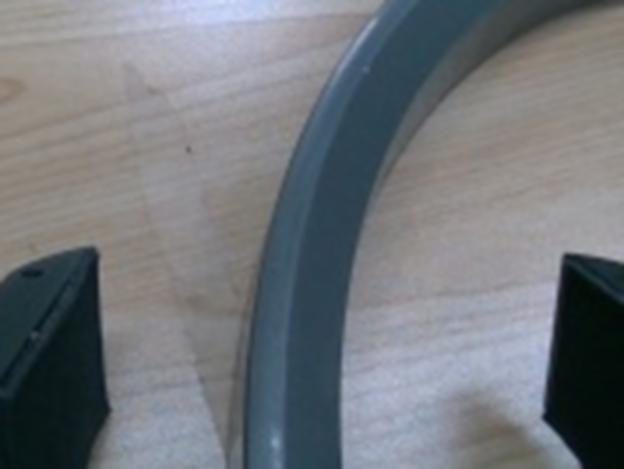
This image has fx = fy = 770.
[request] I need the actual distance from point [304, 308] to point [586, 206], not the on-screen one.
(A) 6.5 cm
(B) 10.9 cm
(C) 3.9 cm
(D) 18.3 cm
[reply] (A) 6.5 cm
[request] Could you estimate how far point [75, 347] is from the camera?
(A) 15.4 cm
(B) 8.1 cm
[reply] (B) 8.1 cm
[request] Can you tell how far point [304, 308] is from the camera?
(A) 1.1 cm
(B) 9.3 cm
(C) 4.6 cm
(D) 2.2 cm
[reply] (B) 9.3 cm
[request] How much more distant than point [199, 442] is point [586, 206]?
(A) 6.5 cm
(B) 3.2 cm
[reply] (B) 3.2 cm
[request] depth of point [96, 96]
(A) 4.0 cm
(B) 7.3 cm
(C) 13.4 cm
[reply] (C) 13.4 cm
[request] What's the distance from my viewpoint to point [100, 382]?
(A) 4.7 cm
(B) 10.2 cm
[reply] (B) 10.2 cm
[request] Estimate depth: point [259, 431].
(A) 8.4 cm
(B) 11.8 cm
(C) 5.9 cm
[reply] (A) 8.4 cm
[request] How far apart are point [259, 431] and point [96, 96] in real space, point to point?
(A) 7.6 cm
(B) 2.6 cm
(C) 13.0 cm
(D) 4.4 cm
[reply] (A) 7.6 cm
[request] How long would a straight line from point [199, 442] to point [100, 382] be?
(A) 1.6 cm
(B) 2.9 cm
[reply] (A) 1.6 cm
